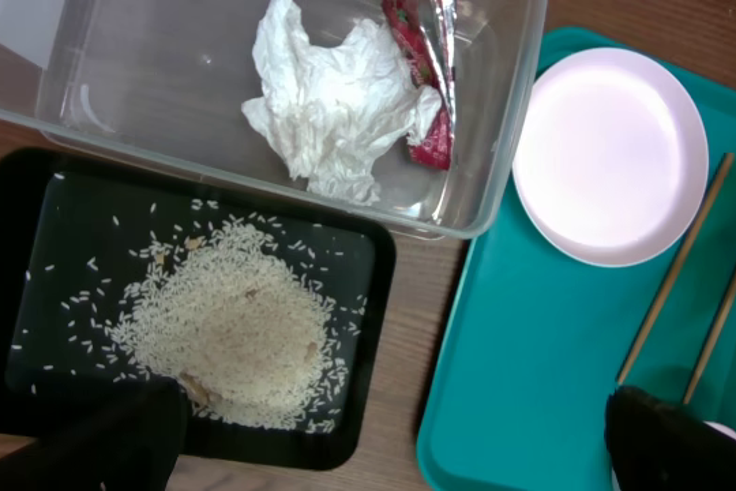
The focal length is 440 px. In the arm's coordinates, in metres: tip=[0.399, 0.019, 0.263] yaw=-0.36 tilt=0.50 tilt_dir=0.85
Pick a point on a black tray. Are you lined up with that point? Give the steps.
Black tray: at (19, 231)
Where the gripper would land: (334, 290)
Offset right in the picture ≈ -0.223 m
Offset up in the picture ≈ 0.044 m
Picture right, in the arm's axes = (cos(yaw), sin(yaw)) = (cos(-0.36), sin(-0.36)) = (0.936, -0.352)
Picture up, in the arm's axes = (-sin(yaw), cos(yaw)) = (0.352, 0.936)
Move = offset right × picture right + offset up × picture up = -0.223 × (0.936, -0.352) + 0.044 × (0.352, 0.936) = (-0.193, 0.120) m
Goal = tip + move = (0.399, 0.019) + (-0.193, 0.120) = (0.206, 0.139) m
Length of the move = √((-0.193)² + 0.120²) = 0.227 m
Lined up (within 0.02 m)? 0.227 ≥ 0.02, so no
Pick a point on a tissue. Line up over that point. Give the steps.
Tissue: at (340, 107)
Where the gripper would land: (334, 290)
Offset right in the picture ≈ 0.001 m
Offset up in the picture ≈ 0.138 m
Picture right, in the arm's axes = (cos(yaw), sin(yaw)) = (cos(-0.36), sin(-0.36)) = (0.936, -0.352)
Picture up, in the arm's axes = (-sin(yaw), cos(yaw)) = (0.352, 0.936)
Move = offset right × picture right + offset up × picture up = 0.001 × (0.936, -0.352) + 0.138 × (0.352, 0.936) = (0.050, 0.129) m
Goal = tip + move = (0.399, 0.019) + (0.050, 0.129) = (0.449, 0.148) m
Length of the move = √(0.050² + 0.129²) = 0.138 m
Lined up before the move (within 0.02 m)? 0.138 ≥ 0.02, so no
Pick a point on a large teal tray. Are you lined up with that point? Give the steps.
Large teal tray: at (549, 311)
Where the gripper would land: (334, 290)
Offset right in the picture ≈ 0.188 m
Offset up in the picture ≈ -0.021 m
Picture right, in the arm's axes = (cos(yaw), sin(yaw)) = (cos(-0.36), sin(-0.36)) = (0.936, -0.352)
Picture up, in the arm's axes = (-sin(yaw), cos(yaw)) = (0.352, 0.936)
Move = offset right × picture right + offset up × picture up = 0.188 × (0.936, -0.352) + (-0.021) × (0.352, 0.936) = (0.169, -0.086) m
Goal = tip + move = (0.399, 0.019) + (0.169, -0.086) = (0.568, -0.067) m
Length of the move = √(0.169² + (-0.086)²) = 0.190 m
Lined up (within 0.02 m)? 0.190 ≥ 0.02, so no
